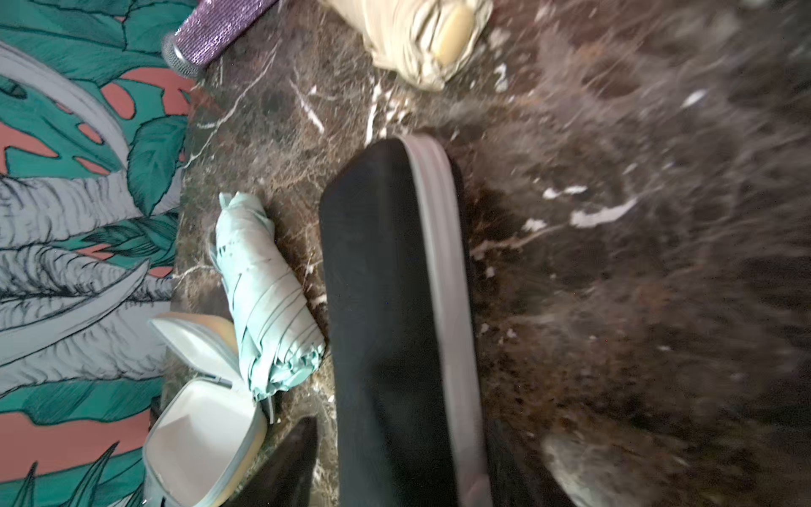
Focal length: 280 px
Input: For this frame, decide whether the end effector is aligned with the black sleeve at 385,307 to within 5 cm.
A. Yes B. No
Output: A. Yes
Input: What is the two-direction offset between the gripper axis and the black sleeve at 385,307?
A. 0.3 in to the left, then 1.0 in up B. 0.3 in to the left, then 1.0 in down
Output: A. 0.3 in to the left, then 1.0 in up
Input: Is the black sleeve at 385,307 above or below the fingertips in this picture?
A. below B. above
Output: B. above
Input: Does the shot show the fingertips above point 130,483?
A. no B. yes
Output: B. yes
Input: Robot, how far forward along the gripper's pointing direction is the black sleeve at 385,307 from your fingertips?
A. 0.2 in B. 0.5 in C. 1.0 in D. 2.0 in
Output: C. 1.0 in
